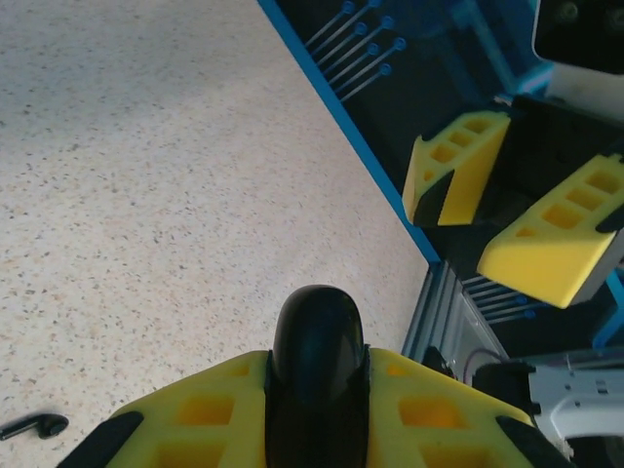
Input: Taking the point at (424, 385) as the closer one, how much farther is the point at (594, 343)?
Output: 641 mm
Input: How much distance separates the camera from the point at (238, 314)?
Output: 360 mm
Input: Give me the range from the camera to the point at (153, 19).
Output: 410 mm
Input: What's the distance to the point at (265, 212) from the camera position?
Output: 434 mm
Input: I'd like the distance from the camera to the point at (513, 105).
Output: 184 mm
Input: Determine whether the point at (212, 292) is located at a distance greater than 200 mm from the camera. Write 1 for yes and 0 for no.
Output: 1
